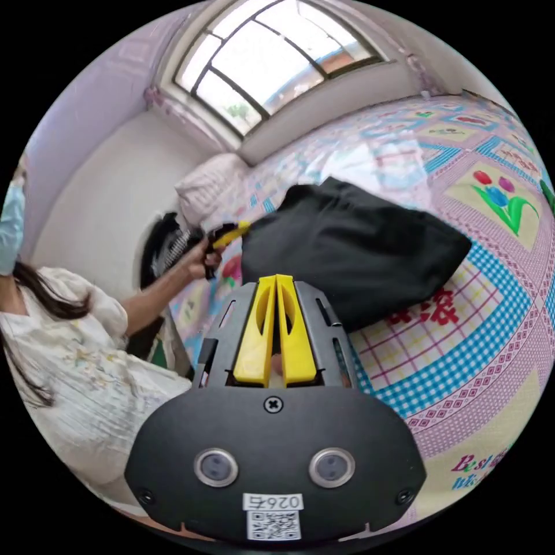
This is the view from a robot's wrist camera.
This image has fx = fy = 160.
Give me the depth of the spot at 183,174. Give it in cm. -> The distance between the camera and the spot at 183,174 comes out to 213cm.
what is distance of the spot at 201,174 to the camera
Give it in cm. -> Measured from the camera, the spot at 201,174 is 190cm away.
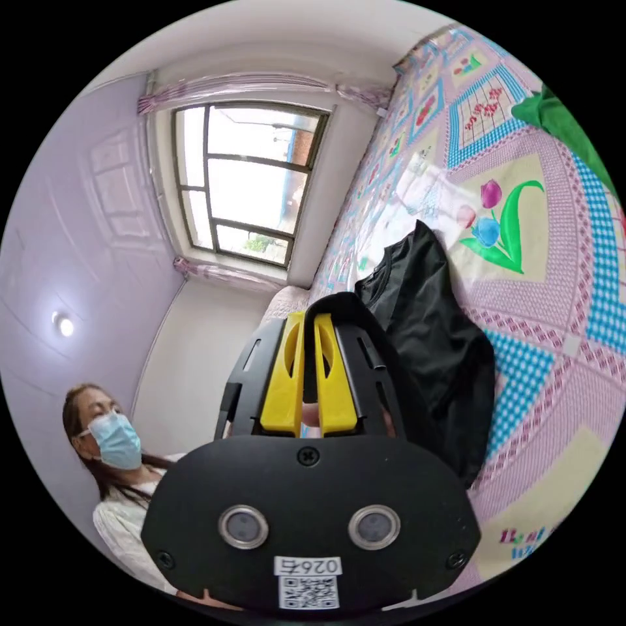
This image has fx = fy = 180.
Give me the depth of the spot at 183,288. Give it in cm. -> The distance between the camera and the spot at 183,288 comes out to 316cm.
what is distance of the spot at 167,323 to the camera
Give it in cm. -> Measured from the camera, the spot at 167,323 is 284cm away.
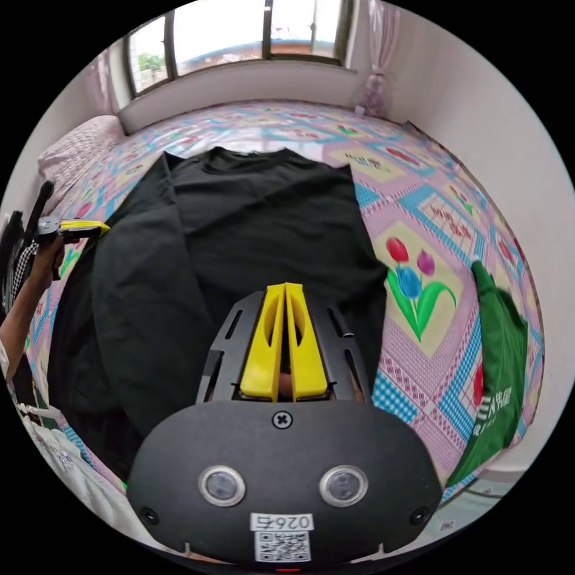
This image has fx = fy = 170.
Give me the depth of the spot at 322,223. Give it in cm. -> The distance between the camera and the spot at 322,223 comes out to 28cm.
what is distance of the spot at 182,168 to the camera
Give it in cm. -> Measured from the camera, the spot at 182,168 is 39cm away.
